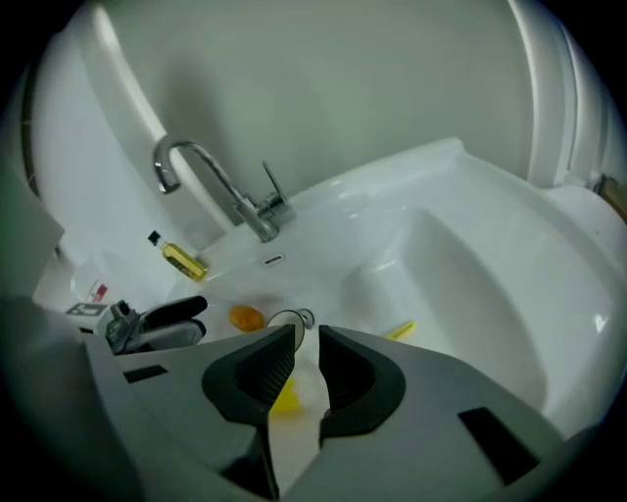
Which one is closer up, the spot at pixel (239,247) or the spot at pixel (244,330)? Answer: The spot at pixel (244,330)
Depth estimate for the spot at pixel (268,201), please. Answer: 281 mm
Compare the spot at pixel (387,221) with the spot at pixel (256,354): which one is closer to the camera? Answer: The spot at pixel (256,354)
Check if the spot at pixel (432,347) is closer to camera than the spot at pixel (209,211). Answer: Yes
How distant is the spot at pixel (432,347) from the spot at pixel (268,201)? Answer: 411 mm
